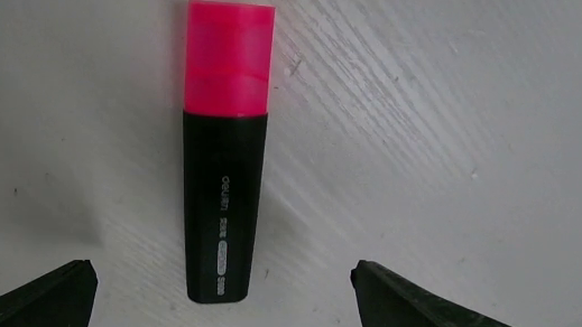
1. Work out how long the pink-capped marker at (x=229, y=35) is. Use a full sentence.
Lengthwise, the pink-capped marker at (x=229, y=35) comes in at around 0.103m.
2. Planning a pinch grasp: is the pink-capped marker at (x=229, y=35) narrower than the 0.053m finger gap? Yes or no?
yes
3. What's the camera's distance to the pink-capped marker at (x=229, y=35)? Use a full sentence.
From where the picture was taken, the pink-capped marker at (x=229, y=35) is about 0.127m away.
